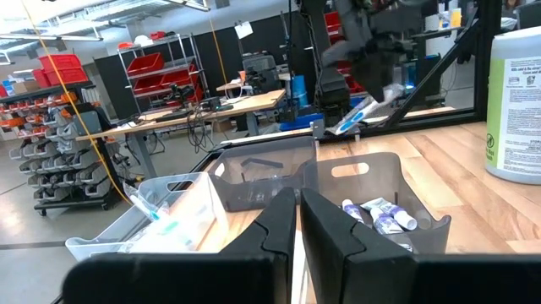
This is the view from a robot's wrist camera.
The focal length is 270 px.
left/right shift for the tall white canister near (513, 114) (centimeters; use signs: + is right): +32.9
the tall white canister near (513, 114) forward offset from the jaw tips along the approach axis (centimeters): 28.4
